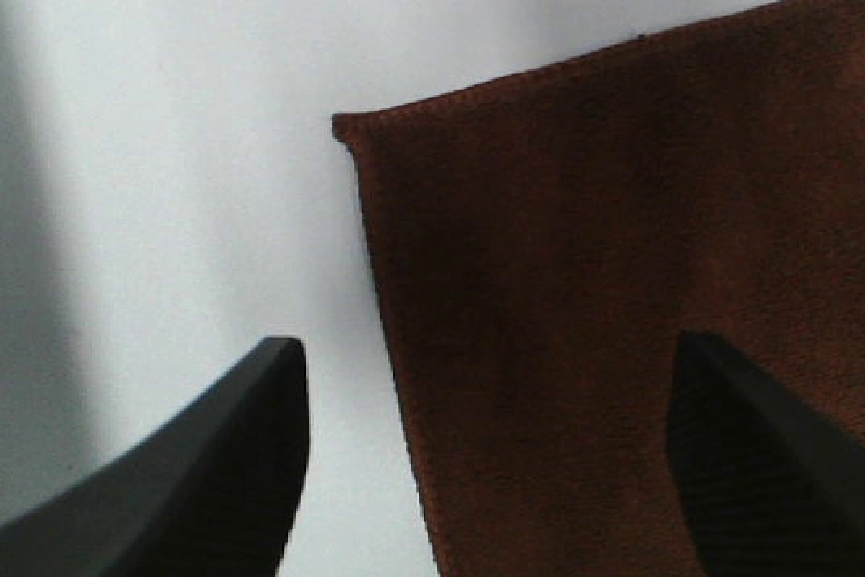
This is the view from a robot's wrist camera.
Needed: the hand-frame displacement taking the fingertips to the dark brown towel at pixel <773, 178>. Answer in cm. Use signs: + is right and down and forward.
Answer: +6.5, -1.1, +6.3
